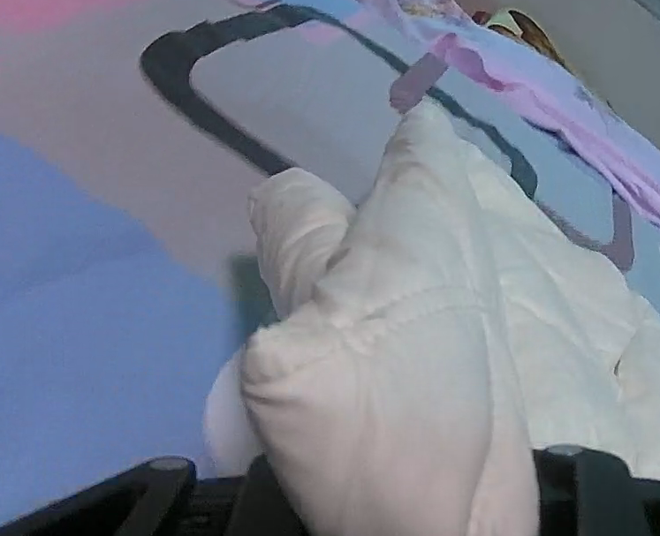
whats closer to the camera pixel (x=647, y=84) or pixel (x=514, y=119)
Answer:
pixel (x=514, y=119)
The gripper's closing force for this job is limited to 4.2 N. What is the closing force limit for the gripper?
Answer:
The closing force limit is 4.2 N.
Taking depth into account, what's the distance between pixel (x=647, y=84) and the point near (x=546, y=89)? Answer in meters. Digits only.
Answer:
1.194
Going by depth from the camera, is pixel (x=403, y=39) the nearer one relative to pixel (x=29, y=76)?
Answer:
no
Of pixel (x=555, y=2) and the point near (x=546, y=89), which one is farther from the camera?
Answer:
pixel (x=555, y=2)
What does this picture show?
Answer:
A bunched-up cream-white piece of fabric is near a dark gripper, above a patterned sheet in blue, grey and pink.
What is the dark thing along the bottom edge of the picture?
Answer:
It is part of the black gripper.
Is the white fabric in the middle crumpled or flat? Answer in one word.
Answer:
Crumpled
